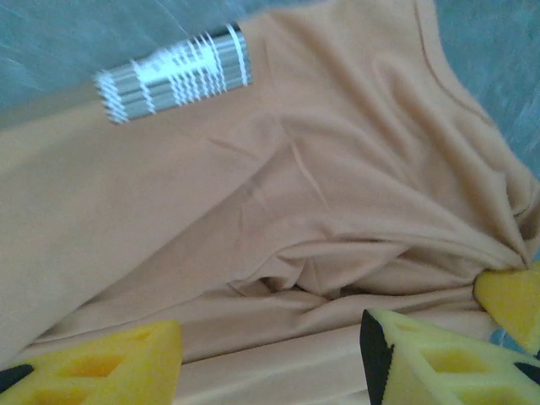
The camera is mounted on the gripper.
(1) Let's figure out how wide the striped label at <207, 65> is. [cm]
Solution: Around 2.9cm
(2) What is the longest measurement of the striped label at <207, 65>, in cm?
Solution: Around 7.9cm
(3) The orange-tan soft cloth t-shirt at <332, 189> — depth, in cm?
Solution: Around 18.4cm
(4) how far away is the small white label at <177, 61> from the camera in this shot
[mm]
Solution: Around 168mm
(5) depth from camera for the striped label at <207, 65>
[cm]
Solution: Around 17.3cm
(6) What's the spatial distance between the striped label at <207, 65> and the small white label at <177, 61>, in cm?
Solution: Around 1.5cm
